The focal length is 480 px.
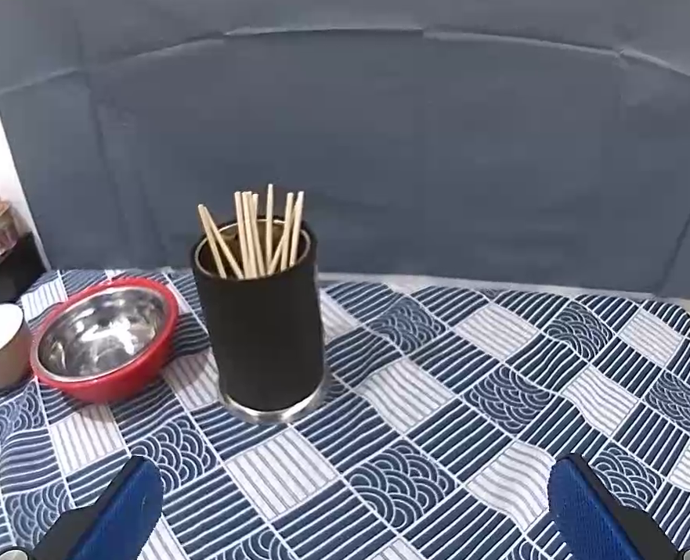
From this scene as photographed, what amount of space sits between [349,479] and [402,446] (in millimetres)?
60

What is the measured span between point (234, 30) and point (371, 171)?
0.737ft

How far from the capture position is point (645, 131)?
1.483 feet

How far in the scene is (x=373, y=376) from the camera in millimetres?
487

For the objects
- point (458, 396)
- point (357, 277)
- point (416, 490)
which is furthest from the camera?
point (357, 277)

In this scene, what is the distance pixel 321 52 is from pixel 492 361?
0.38 metres

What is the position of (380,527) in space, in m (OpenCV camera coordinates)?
(0.029, 0.200, 0.353)

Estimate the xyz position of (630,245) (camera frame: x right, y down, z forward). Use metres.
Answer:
(0.364, -0.051, 0.540)

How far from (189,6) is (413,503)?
545 mm

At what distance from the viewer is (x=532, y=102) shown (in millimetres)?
465

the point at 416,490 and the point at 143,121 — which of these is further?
the point at 143,121

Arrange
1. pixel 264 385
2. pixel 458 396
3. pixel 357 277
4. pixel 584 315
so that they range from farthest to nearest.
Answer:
pixel 357 277 > pixel 584 315 > pixel 458 396 > pixel 264 385

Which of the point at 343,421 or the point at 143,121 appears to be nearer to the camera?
the point at 343,421

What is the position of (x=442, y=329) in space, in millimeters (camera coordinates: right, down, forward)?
(113, 57, 550)

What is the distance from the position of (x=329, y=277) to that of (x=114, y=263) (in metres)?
0.33

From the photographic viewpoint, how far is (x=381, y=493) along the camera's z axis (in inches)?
14.96

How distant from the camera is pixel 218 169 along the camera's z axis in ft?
1.85

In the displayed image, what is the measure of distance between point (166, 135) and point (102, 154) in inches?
4.15

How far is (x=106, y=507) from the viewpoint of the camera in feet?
0.27

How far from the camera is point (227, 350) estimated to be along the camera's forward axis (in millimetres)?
410

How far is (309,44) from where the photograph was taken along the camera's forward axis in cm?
46.4

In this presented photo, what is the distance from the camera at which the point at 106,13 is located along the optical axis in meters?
0.46
